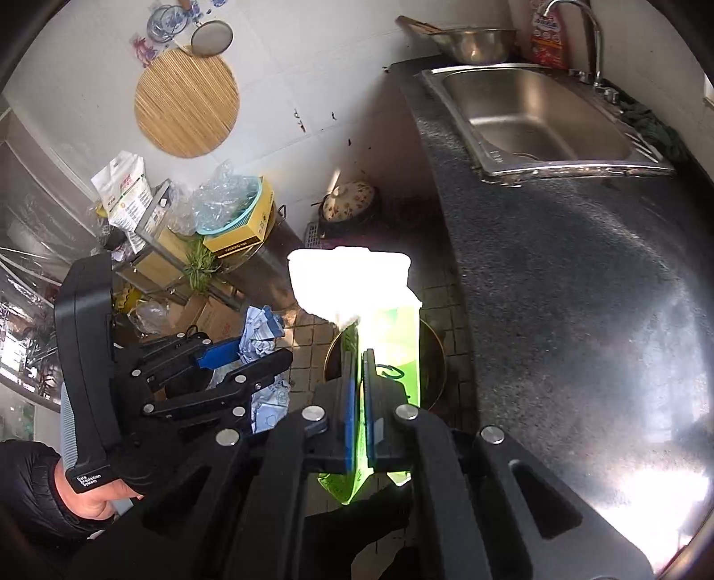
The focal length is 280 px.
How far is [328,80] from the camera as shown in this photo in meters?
0.716

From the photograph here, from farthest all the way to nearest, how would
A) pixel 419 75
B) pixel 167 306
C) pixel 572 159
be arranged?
pixel 167 306, pixel 419 75, pixel 572 159

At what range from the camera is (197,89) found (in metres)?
0.651

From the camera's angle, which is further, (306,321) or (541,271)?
(306,321)

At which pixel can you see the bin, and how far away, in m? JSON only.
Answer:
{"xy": [435, 357], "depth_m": 0.509}

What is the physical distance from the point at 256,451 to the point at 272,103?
105.1 centimetres

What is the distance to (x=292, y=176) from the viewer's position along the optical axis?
42.80 inches

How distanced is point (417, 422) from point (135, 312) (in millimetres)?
1726

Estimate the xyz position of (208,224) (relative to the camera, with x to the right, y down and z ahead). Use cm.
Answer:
(-55.8, -25.0, 88.3)

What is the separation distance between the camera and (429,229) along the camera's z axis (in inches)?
41.66

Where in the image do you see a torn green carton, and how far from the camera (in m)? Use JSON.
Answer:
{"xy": [393, 343], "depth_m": 0.135}

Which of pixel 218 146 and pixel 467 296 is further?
pixel 218 146

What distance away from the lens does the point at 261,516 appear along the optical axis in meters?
0.040

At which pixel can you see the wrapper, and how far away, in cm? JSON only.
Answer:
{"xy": [263, 335], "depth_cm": 18.5}

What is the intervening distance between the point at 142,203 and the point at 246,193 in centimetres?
55.2

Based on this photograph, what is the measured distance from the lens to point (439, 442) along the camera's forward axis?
0.063 metres

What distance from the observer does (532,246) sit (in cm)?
23.3

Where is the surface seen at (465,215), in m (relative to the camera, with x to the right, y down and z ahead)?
(0.117, -0.084, 0.278)

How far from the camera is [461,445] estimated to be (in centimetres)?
6.9

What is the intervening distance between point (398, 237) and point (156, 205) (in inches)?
43.77

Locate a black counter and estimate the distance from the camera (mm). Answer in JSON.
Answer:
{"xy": [557, 290], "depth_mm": 204}
